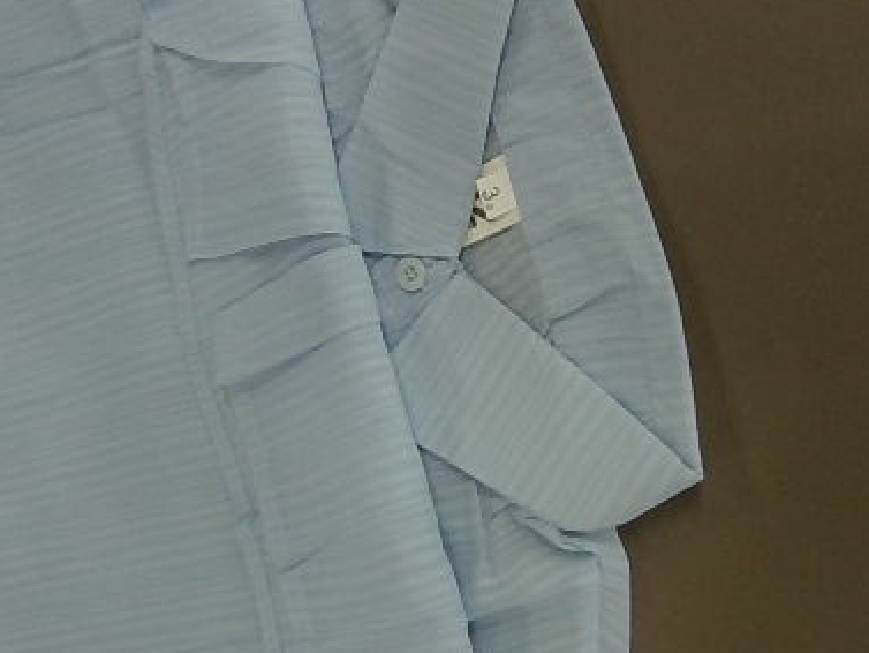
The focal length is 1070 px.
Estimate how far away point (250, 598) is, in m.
0.403
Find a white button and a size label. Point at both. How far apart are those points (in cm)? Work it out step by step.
White button: pixel (406, 271), depth ≈ 38.7 cm
Size label: pixel (494, 208), depth ≈ 37.2 cm
Gap across the image ≈ 3.7 cm
Depth gap = 38.7 - 37.2 = 1.5 cm
Distance = sqrt(gap across the image^2 + depth gap^2) = sqrt(3.7^2 + 1.5^2) = 4.0 cm
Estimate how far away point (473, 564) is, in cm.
37.1
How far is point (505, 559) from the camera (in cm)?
36.6
